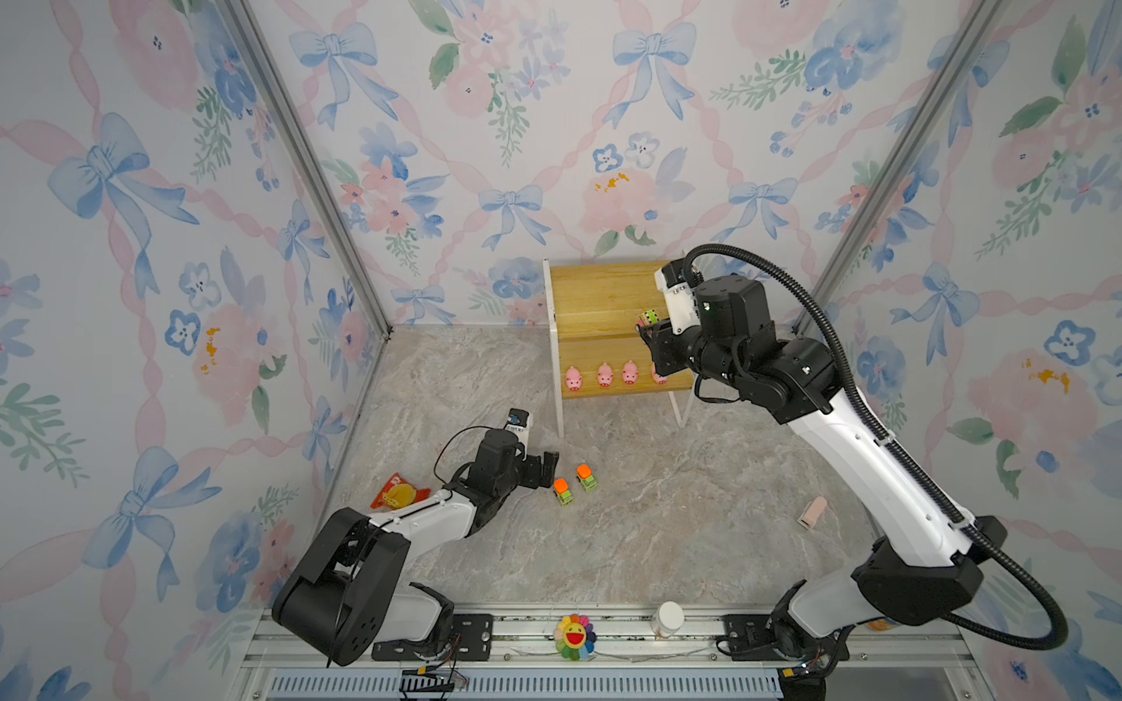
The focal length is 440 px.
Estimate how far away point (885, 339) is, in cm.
94.4
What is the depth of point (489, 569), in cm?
82.8
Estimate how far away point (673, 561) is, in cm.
83.9
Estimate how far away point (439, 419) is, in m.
1.04
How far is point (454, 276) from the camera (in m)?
1.13
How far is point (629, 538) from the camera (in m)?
0.87
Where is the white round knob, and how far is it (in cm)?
(669, 618), 70.8 cm
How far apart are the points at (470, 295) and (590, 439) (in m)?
0.51
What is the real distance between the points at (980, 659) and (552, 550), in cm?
74.7
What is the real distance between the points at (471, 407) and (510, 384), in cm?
11.4
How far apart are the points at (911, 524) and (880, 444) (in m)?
0.08
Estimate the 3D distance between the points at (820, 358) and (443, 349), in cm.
94.4
